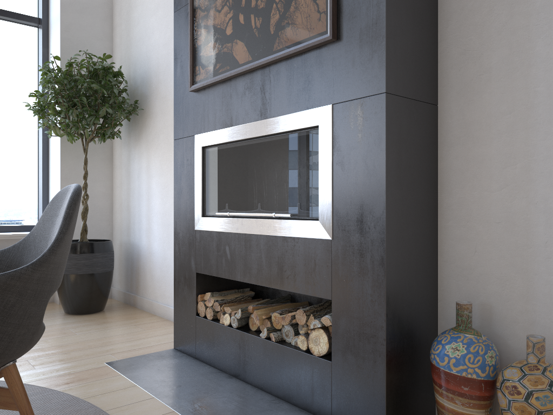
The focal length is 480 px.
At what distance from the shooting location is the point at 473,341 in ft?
5.04

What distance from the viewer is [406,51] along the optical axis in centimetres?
169

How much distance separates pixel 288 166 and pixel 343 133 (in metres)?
0.33

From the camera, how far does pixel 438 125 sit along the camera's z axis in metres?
1.82

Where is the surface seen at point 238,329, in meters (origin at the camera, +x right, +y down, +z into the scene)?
(-0.18, 0.58, 2.28)

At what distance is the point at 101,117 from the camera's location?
3822 millimetres

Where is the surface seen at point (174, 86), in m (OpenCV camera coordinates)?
(-0.59, -0.69, 2.75)

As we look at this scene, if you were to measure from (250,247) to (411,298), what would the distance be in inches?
30.9

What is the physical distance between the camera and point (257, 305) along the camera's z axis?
233 cm

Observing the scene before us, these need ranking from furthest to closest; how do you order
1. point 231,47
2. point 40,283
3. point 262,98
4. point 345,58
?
point 231,47, point 262,98, point 345,58, point 40,283

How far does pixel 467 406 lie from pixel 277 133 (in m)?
1.25

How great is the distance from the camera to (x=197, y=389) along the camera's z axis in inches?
84.2

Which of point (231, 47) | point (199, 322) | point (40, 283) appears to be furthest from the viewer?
point (199, 322)

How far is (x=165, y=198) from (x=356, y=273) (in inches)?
84.5

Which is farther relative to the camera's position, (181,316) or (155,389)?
(181,316)

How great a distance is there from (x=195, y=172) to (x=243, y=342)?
3.04ft

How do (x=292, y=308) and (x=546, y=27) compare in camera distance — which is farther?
(x=292, y=308)

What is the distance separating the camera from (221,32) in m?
2.35

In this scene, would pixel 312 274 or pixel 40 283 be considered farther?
pixel 312 274

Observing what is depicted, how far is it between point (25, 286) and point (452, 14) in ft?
5.52

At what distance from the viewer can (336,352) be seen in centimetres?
179

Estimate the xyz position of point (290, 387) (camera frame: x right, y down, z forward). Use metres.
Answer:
(0.06, 0.75, 1.99)

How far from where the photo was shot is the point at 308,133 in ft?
6.30
